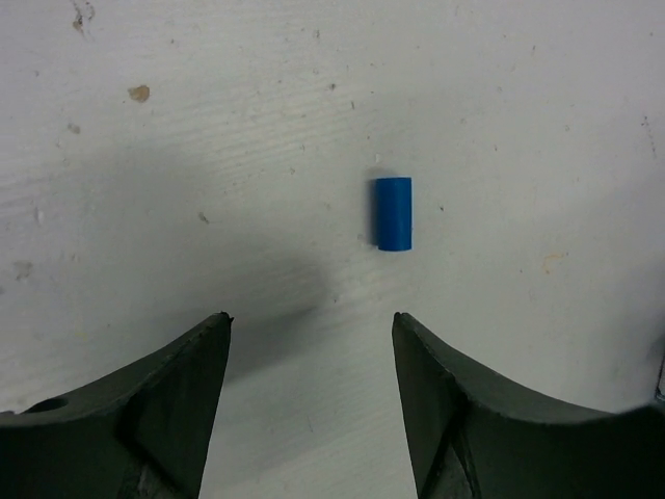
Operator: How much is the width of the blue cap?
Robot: 1.5 centimetres
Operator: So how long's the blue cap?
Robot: 3.0 centimetres
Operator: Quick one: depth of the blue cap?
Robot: 16.6 centimetres
